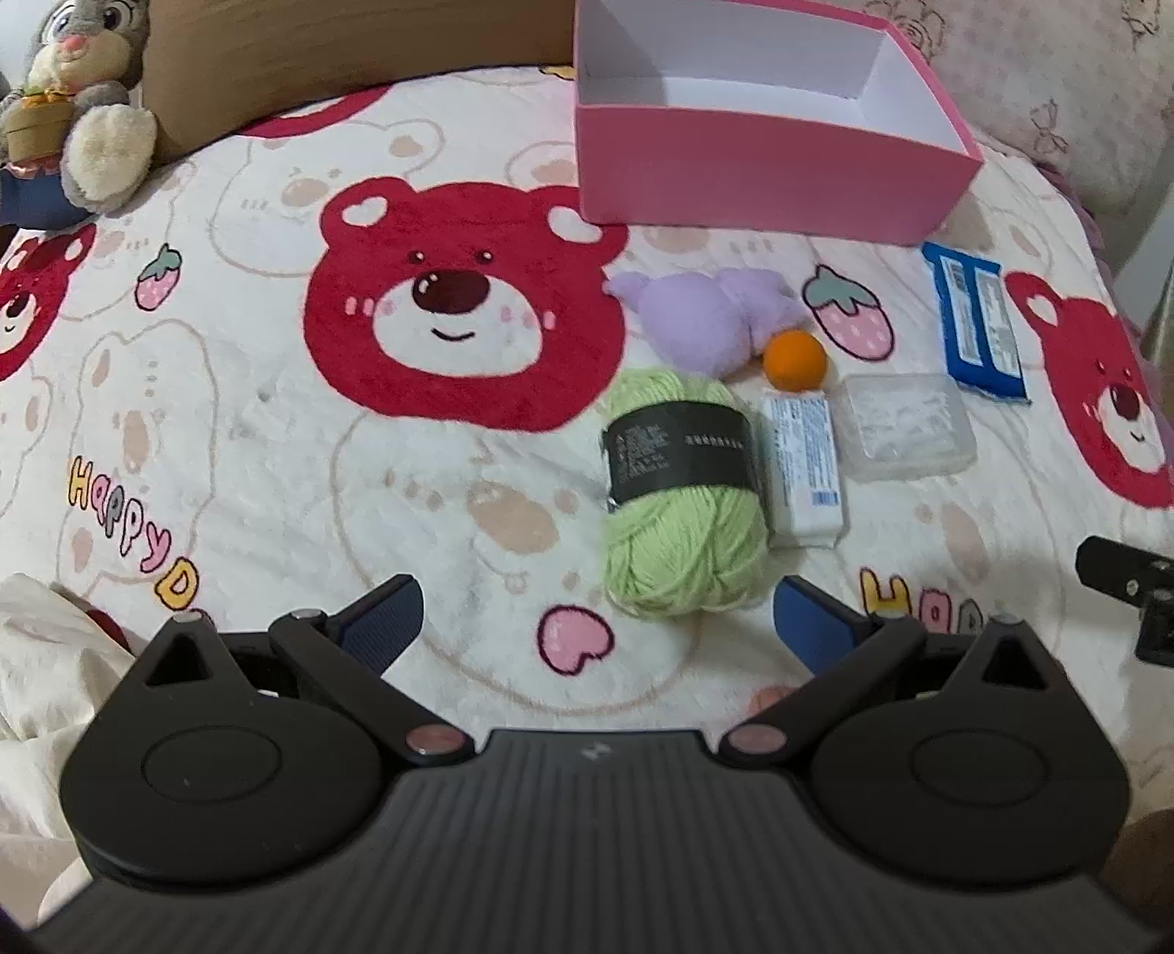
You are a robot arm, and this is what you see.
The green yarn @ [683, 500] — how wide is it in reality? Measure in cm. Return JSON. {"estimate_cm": 7.2}
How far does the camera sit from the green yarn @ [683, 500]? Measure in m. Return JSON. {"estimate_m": 0.229}
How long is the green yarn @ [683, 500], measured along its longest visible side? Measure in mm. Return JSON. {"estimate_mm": 111}
